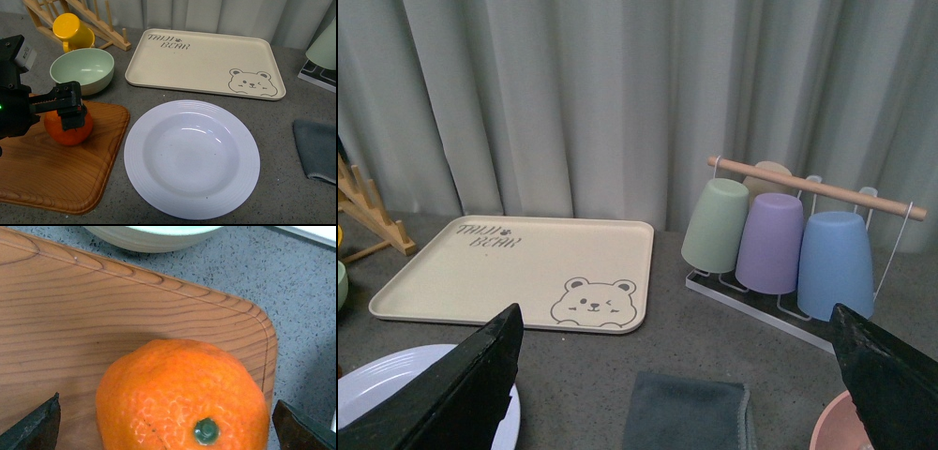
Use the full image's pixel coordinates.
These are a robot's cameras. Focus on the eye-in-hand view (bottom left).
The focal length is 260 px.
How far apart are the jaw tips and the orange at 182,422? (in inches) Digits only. 0.7
